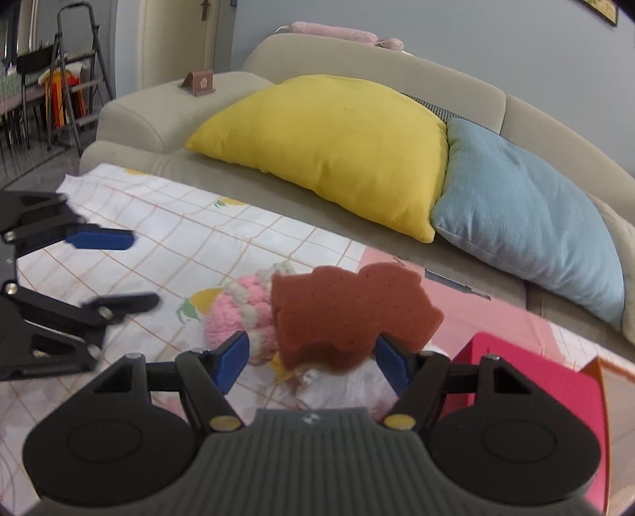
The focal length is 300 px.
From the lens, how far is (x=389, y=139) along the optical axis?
1.281 feet

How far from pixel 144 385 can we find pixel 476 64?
129.6 centimetres

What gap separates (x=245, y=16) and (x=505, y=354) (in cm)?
159.0

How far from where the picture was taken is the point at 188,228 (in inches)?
13.42

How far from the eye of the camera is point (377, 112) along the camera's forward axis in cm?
43.9

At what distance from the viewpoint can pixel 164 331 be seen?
0.783 feet

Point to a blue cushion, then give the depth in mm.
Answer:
[528, 214], 334 mm

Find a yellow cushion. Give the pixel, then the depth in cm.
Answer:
(337, 146), 38.1 cm

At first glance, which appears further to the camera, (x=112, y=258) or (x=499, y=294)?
(x=499, y=294)

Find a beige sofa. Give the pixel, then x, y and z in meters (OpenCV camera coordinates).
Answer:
(166, 115), at (-0.345, -0.354, 0.566)

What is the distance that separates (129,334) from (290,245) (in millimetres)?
200

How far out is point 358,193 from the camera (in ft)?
1.23

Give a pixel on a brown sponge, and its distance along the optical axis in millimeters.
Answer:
(349, 313), 192 millimeters

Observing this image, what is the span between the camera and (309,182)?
40.5cm

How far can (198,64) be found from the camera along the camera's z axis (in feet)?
6.96

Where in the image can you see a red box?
(516, 364)

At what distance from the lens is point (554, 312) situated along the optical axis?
14.18 inches

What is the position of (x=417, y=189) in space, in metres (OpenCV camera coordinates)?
(0.133, -0.100, 0.360)

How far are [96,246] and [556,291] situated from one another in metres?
0.55

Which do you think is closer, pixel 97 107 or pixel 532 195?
pixel 532 195

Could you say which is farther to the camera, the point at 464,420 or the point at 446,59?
the point at 446,59

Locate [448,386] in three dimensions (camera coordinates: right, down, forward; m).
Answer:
(0.041, 0.037, 0.079)
